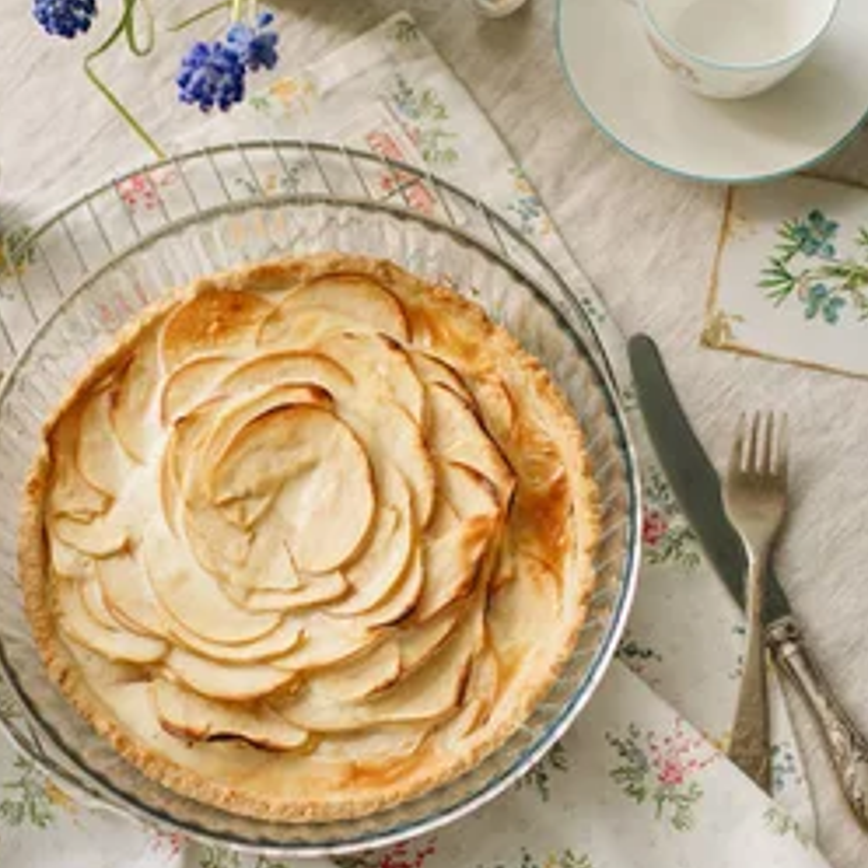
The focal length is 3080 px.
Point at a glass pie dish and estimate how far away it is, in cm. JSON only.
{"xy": [201, 243], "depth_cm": 130.7}
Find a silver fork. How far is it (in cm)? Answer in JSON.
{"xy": [757, 537], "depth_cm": 125.5}
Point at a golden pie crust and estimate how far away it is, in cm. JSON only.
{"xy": [309, 540], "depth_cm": 125.4}
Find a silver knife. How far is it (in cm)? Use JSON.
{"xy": [778, 614], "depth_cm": 124.6}
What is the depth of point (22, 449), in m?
1.285
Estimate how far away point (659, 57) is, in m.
1.314
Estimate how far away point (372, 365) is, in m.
1.271
